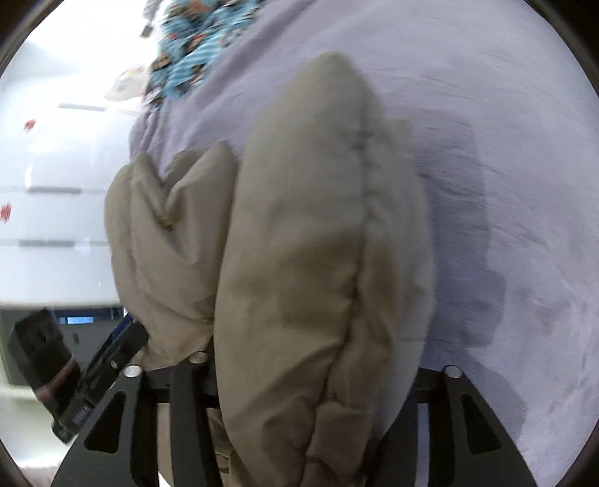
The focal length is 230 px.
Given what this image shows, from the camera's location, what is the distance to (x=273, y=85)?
0.183 meters

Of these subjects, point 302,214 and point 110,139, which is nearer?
point 302,214

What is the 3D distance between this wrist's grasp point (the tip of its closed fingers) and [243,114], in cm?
21.7

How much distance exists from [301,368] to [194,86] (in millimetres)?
468

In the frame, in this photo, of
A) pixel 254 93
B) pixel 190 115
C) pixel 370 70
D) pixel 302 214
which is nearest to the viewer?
pixel 302 214

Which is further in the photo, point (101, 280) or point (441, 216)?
point (101, 280)

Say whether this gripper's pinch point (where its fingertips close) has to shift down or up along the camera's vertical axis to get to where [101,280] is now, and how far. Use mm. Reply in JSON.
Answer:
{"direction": "down", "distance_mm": 137}

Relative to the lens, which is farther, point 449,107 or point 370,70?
point 370,70

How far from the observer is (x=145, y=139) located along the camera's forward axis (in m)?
0.584

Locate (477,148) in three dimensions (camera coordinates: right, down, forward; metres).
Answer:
(0.089, -0.052, 0.075)

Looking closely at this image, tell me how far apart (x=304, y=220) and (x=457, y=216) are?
79mm

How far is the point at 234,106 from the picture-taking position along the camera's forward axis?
0.755 feet

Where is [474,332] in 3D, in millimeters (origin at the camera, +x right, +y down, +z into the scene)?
(86, 37, 80)

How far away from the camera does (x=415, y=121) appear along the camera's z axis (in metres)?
0.097

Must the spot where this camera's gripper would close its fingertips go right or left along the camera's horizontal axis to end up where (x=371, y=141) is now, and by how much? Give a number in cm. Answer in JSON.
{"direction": "right", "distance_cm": 2.3}

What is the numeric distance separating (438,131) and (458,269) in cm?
7.0

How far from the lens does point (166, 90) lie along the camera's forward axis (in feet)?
1.111

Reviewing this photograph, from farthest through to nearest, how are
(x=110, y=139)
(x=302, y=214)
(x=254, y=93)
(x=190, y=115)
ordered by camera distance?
1. (x=110, y=139)
2. (x=190, y=115)
3. (x=254, y=93)
4. (x=302, y=214)

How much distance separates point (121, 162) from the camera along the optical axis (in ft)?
4.372

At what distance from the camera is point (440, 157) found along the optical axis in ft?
0.296

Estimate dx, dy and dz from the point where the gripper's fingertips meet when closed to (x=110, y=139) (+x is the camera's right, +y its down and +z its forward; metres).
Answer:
(-1.452, -0.959, 1.100)

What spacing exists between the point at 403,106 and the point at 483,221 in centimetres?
7.7

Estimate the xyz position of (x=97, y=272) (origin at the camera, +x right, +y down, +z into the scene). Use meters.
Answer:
(-1.404, 0.120, 1.211)

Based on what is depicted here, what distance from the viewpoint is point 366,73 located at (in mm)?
115

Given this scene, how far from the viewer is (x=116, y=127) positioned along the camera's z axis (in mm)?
1247

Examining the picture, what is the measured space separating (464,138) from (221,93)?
0.309 m

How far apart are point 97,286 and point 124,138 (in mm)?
1186
